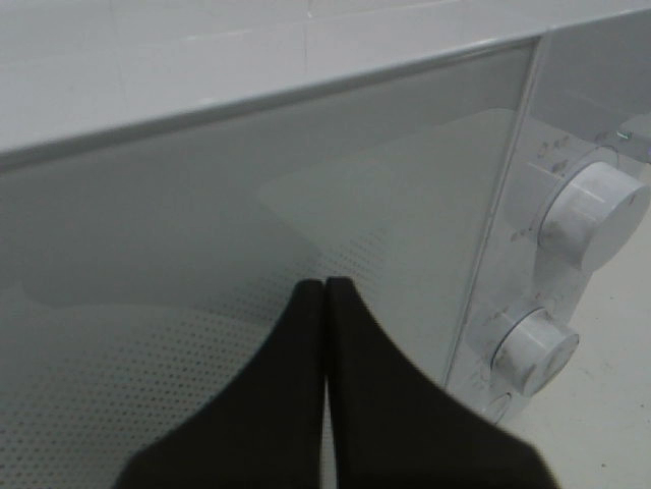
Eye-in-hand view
- the round button seen at (534, 351) width across: 3.5 cm
- distance from the round button seen at (534, 351) to the microwave seen at (444, 155): 13.5 cm
- the round button seen at (534, 351) distance to camera: 22.9 cm
